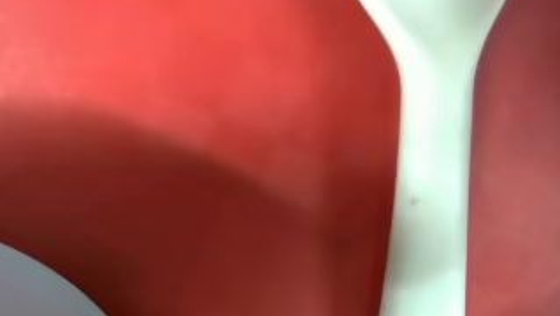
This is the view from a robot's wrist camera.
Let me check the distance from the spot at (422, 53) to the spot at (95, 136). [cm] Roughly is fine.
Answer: 6
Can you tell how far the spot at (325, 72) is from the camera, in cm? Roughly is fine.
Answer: 10
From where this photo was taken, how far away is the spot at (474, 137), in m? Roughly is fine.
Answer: 0.11
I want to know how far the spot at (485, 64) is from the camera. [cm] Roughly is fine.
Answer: 11
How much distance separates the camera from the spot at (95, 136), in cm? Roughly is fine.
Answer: 10
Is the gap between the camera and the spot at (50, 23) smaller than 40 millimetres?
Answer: no
